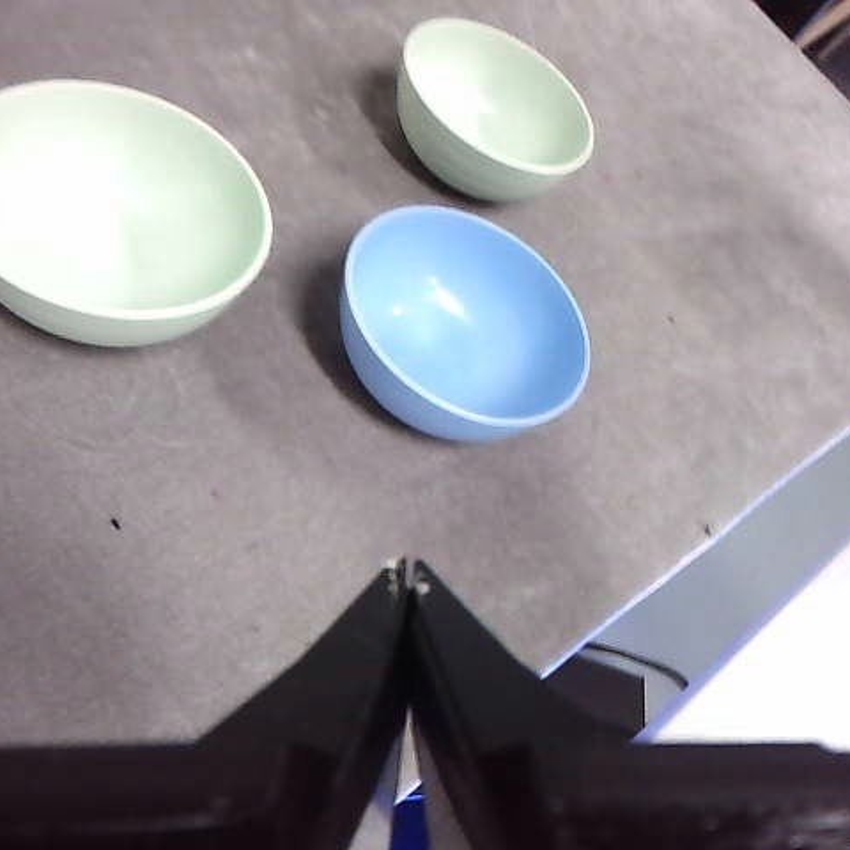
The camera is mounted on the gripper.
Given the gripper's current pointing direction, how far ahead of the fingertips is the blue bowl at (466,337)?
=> 33 centimetres more.
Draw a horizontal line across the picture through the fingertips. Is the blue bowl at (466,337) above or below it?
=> The blue bowl at (466,337) appears above the fingertips in the picture.
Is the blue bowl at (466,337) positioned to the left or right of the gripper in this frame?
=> Right!
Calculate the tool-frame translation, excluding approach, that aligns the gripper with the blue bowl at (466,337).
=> Shift 3 centimetres right and 4 centimetres down.
